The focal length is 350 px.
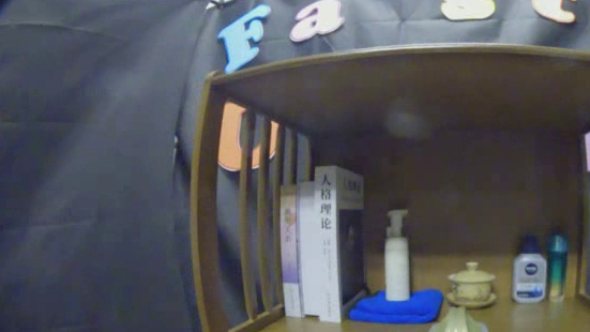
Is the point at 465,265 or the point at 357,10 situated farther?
the point at 357,10

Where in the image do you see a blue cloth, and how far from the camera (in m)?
(397, 306), 0.482 m

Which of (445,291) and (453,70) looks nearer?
(453,70)

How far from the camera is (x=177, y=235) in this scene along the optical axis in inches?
42.66

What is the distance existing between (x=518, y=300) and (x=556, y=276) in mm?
88

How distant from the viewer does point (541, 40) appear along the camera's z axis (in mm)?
727

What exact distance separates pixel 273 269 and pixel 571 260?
0.544 metres

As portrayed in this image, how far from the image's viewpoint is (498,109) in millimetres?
470

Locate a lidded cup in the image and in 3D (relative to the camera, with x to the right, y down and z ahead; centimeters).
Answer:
[472, 285], at (28.0, 21.9, 46.9)

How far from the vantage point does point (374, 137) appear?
2.228ft

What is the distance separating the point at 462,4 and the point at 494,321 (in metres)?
0.947

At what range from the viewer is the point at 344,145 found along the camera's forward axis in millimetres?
703

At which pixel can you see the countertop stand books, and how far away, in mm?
[322, 239], 519 mm

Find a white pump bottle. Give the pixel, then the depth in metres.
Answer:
[397,254], 0.553 metres

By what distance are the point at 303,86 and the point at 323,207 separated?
0.211 m

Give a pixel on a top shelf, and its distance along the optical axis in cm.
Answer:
[435,77], 39.8 cm

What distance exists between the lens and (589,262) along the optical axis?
1.391 feet

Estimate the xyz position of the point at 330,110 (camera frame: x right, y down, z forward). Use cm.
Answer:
(5.2, -10.1, 55.3)

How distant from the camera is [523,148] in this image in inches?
21.44

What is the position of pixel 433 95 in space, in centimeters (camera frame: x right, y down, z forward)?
(18.6, -12.1, 45.8)

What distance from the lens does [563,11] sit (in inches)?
27.68
